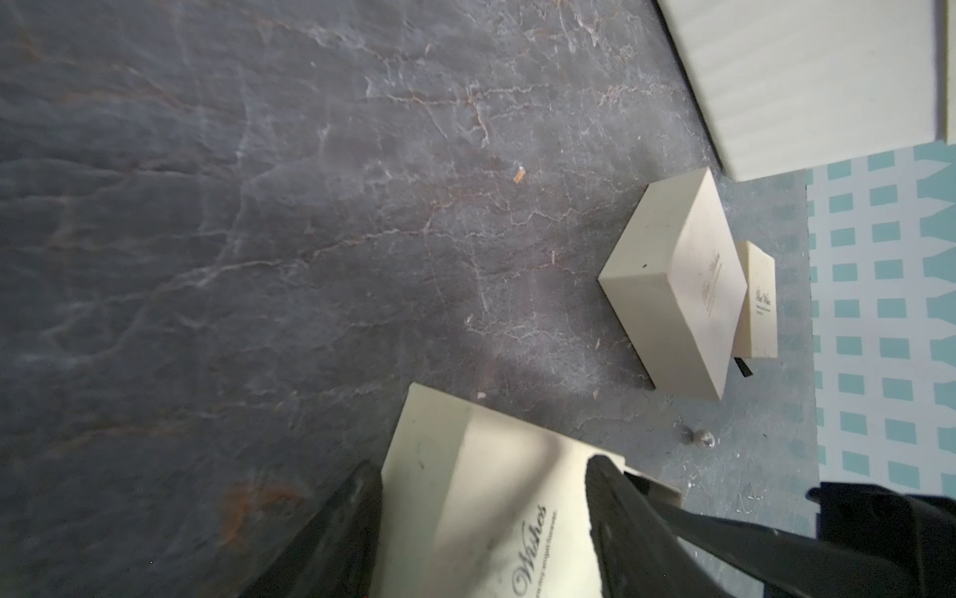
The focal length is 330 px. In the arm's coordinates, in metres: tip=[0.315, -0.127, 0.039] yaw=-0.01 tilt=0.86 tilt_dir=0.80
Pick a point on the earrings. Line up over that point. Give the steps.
Earrings: at (702, 439)
Spot straight below the gripper: (482, 479)
Offset right in the picture ≈ 0.221 m
Offset up in the picture ≈ -0.035 m, after correcting for the viewing angle (in raw pixels, the point is above the landing spot)
Picture right, in the arm's axes = (cos(yaw), sin(yaw)) = (cos(-0.01), sin(-0.01)) = (1.000, -0.010)
Picture up, in the arm's axes = (-sin(yaw), cos(yaw)) = (0.010, 1.000)
Move = offset right * picture right + offset up * picture up = 0.221 * (1.000, -0.010) + (-0.035) * (0.010, 1.000) = (0.221, -0.037) m
Target = tip + move = (0.315, -0.127) + (0.221, -0.037) = (0.536, -0.164) m
Distance to move = sqrt(0.221^2 + (-0.037)^2) = 0.224 m
Lined up before the move (within 0.02 m)? 0.224 >= 0.02, so no
